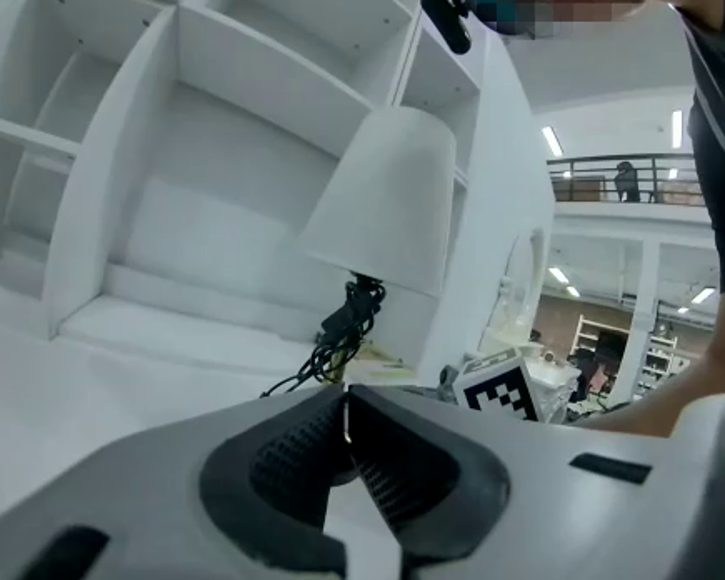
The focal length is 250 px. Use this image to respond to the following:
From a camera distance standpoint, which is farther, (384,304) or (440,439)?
(384,304)

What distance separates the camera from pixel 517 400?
0.188m

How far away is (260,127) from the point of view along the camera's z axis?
49.3cm

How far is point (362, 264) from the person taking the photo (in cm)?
18.9

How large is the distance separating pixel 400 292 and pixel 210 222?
0.519 metres

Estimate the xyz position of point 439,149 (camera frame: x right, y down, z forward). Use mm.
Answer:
(73, -130, 209)

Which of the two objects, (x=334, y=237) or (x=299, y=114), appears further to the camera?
(x=299, y=114)

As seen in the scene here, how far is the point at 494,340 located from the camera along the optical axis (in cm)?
126.2

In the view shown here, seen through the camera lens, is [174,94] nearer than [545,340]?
Yes

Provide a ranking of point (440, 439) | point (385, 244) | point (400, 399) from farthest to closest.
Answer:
point (385, 244) > point (400, 399) > point (440, 439)

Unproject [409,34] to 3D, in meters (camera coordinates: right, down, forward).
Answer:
(0.114, -0.557, 0.391)

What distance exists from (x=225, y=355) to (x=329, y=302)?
34.7 centimetres

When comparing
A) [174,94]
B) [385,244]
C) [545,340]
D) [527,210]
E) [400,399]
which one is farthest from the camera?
[545,340]

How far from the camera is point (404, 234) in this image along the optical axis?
0.197m

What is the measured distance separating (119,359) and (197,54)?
511 mm

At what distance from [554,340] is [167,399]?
26.195 ft

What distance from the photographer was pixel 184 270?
1.556 ft

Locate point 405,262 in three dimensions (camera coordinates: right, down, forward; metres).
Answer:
(0.034, -0.021, 0.196)

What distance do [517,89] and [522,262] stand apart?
3.620 feet

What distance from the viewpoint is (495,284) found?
1273 millimetres

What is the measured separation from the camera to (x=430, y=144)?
20.5 cm

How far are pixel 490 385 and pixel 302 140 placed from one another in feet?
2.091

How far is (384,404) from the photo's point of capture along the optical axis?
0.093 m
